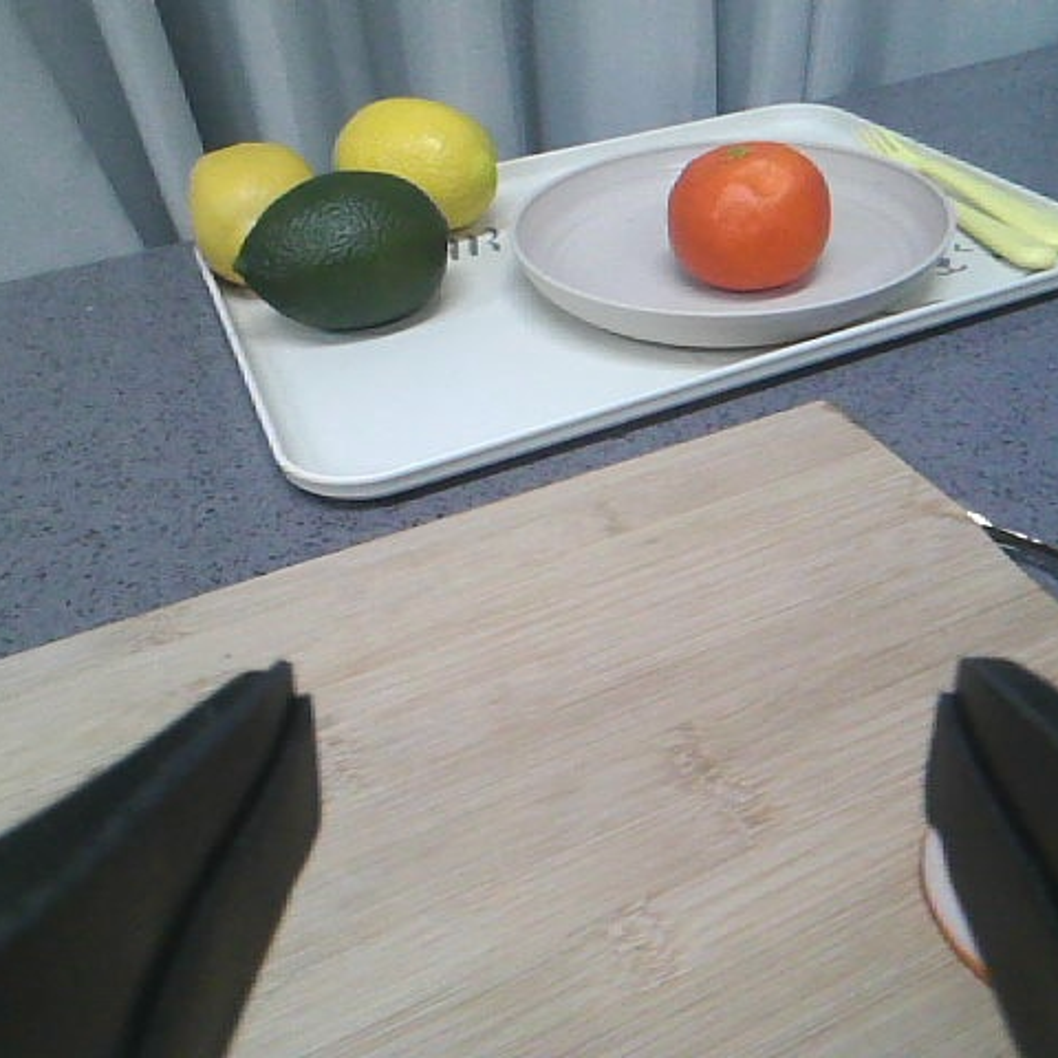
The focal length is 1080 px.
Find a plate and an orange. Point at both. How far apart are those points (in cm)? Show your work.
Plate: pixel (589, 236), depth ≈ 54.3 cm
Orange: pixel (750, 203), depth ≈ 44.0 cm
Gap in the image plane ≈ 6.9 cm
Depth gap = 54.3 − 44.0 = 10.3 cm
Distance = √(gap in the image plane² + depth gap²) = √(6.9² + 10.3²) = 12.4 cm
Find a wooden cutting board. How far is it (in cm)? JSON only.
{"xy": [624, 695], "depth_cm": 28.0}
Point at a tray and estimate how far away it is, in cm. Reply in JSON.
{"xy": [492, 380], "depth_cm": 43.3}
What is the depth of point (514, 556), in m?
0.327
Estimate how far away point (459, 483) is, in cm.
38.2
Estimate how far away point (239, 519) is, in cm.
37.4
